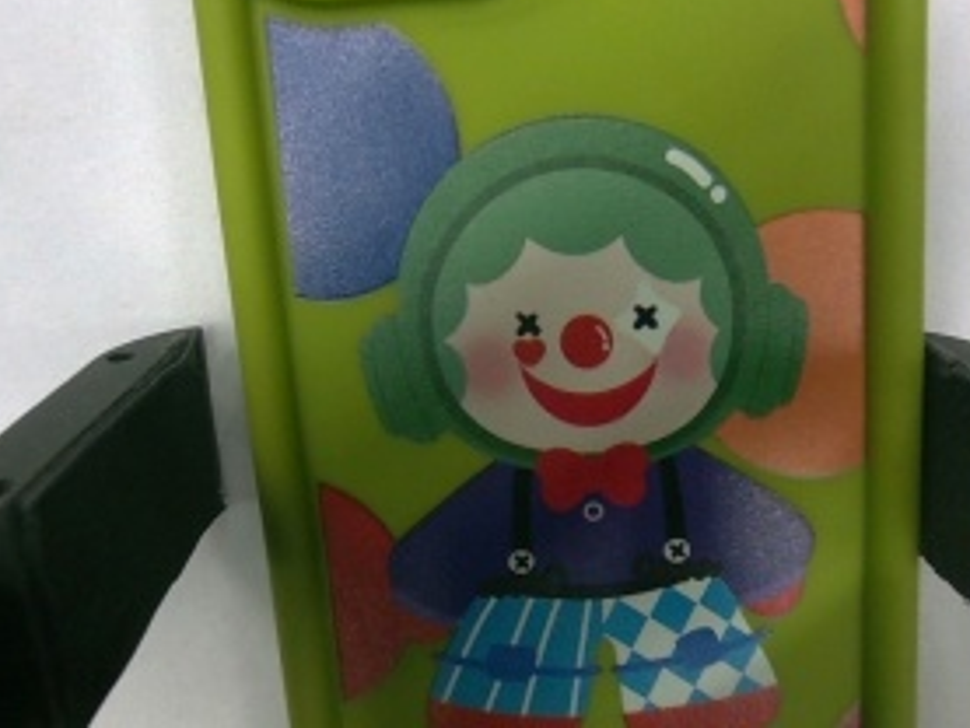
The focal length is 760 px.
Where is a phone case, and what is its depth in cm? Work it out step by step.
Position in the image: (562, 96)
Edges: (236, 308), (919, 308)
Size in pixels = 919 - 236 = 683 px
Physical size ≈ 7.2 cm
Depth = focal length × physical size / size in pixels = 760 × 7.2 / 683 = 8.0 cm
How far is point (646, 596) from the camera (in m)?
0.087
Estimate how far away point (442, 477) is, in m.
0.087
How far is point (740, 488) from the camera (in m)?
0.089
